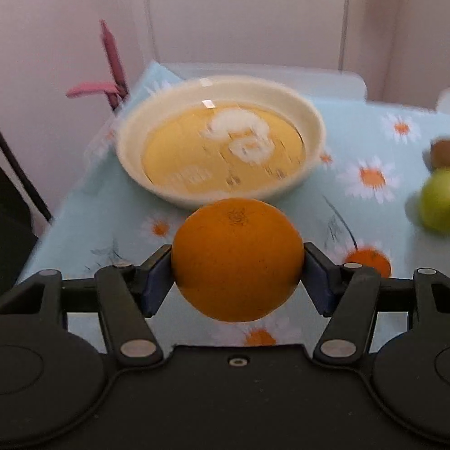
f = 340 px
Which one is more in the foreground, the green fruit located at (448, 192) or the brown fruit located at (448, 151)?
Answer:
the green fruit
Does the orange located at (236, 252) measure less than 11 cm from side to side? Reply YES or NO.
Answer:
YES
How far from the camera would you say the orange located at (236, 252) is?
Answer:
roughly 12.5 cm
